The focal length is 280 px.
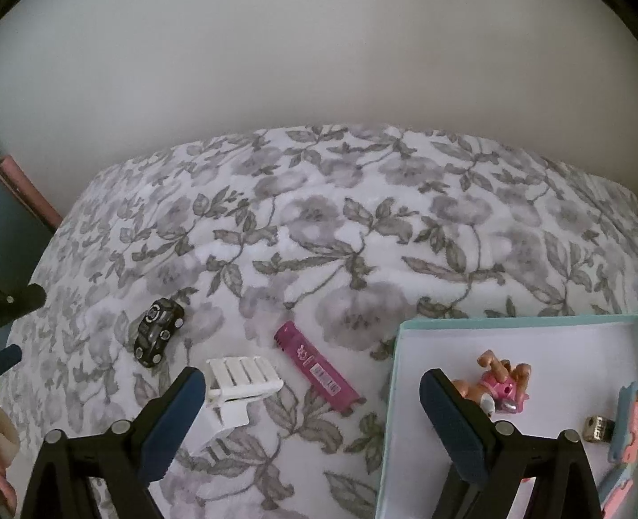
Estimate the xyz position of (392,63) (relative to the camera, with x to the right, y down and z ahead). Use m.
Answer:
(0.107, -0.286, 0.313)

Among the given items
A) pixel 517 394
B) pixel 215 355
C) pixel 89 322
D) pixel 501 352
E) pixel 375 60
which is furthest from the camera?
pixel 375 60

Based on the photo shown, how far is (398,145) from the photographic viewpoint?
0.33m

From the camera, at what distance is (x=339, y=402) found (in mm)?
172

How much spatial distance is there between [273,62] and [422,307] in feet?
1.34

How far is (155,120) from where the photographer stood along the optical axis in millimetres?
465

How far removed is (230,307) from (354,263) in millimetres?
119

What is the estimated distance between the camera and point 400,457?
0.15 m

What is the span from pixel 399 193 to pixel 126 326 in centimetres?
34.0

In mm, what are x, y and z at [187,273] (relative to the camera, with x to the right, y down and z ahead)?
(-142, 12, 272)

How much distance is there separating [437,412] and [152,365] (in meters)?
0.25

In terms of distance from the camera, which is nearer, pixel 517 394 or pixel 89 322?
pixel 517 394

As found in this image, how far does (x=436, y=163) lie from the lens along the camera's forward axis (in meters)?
0.30

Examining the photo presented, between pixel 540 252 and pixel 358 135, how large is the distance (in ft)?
0.89

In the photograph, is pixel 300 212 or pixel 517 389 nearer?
pixel 517 389

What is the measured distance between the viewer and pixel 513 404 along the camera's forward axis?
128 mm

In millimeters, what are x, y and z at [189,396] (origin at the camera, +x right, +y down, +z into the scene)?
(-49, 51, 86)

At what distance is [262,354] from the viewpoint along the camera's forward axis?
210mm

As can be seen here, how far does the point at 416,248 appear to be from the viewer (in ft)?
0.78

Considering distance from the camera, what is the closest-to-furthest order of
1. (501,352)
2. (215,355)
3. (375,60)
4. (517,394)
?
(517,394)
(501,352)
(215,355)
(375,60)

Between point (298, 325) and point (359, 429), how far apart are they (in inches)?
3.78

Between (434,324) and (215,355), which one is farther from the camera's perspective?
(215,355)

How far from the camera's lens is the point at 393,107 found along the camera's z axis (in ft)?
1.22
